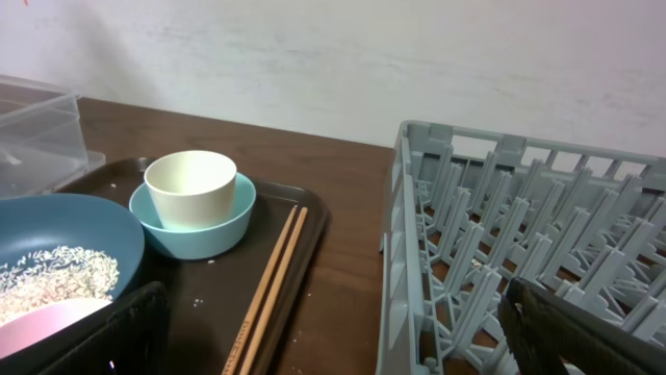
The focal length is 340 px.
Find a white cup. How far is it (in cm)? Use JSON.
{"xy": [190, 177], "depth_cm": 33.3}
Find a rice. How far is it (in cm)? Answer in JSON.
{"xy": [63, 274], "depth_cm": 28.6}
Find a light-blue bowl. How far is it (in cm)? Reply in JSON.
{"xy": [202, 244], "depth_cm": 31.3}
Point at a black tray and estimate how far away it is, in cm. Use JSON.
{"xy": [221, 282], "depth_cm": 30.5}
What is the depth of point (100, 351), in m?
0.068
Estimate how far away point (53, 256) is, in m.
0.302
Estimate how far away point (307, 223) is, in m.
0.389
